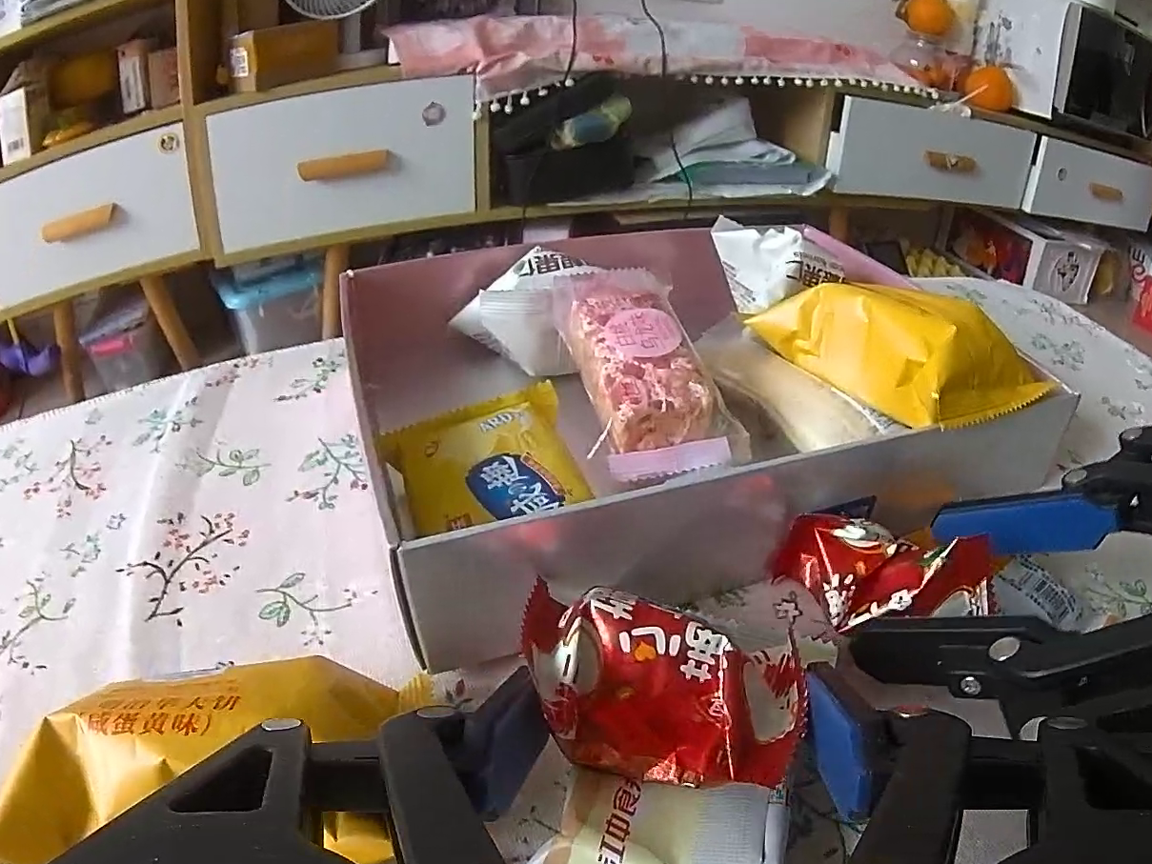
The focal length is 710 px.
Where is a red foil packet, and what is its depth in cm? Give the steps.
Pixel: (669, 687)
Edge pixels: (642, 780), (675, 610)
Size in the image = sqrt((675 - 642)^2 + (780 - 610)^2) = 173 px
Actual size: about 3.5 cm
Depth = focal length * actual size / size in the image = 710 * 3.5 / 173 = 14.4 cm
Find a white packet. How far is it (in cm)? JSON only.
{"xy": [669, 830], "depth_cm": 12.8}
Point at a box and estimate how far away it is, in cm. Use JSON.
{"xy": [583, 534], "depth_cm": 17.1}
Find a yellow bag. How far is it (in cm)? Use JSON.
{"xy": [154, 744], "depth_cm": 10.5}
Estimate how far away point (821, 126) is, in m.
1.007
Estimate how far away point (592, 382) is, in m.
0.235
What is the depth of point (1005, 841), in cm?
14.6
